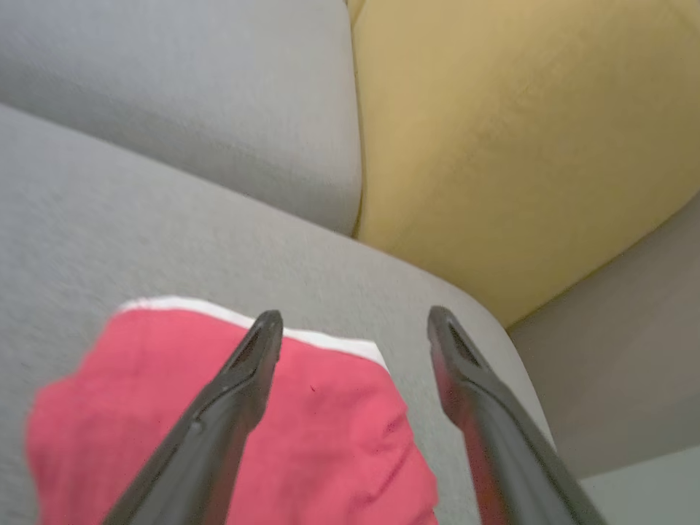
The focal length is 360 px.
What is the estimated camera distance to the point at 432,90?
468 mm

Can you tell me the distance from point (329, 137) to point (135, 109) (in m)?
0.235

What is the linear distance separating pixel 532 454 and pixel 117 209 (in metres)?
0.260

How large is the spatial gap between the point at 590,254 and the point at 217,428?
1.740 feet

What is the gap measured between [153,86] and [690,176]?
593 millimetres

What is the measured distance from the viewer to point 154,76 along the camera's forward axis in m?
0.401

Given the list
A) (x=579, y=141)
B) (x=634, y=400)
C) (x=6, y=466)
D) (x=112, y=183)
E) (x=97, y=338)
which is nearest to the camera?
(x=6, y=466)

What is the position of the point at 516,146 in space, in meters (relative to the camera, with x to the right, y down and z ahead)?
(0.168, -0.116, 0.373)

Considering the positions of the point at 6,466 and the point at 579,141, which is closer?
the point at 6,466

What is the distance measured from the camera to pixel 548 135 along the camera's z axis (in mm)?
360

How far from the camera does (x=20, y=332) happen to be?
0.508 ft

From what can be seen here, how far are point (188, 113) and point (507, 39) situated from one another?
33.9 centimetres

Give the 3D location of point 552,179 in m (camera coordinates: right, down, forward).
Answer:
(0.215, -0.088, 0.390)

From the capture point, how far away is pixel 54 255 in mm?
188

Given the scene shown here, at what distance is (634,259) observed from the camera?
0.475 meters

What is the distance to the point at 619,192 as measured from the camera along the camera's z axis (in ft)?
1.317

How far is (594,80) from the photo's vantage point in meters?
0.331

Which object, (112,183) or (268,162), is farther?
(268,162)

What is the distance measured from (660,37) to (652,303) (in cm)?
29.7

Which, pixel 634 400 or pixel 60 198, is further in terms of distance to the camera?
pixel 634 400

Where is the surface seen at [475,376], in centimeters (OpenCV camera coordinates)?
(2.8, 2.6, 7.9)

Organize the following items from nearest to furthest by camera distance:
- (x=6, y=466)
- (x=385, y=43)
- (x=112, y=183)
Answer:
(x=6, y=466) < (x=112, y=183) < (x=385, y=43)

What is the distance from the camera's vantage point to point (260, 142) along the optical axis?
434 millimetres
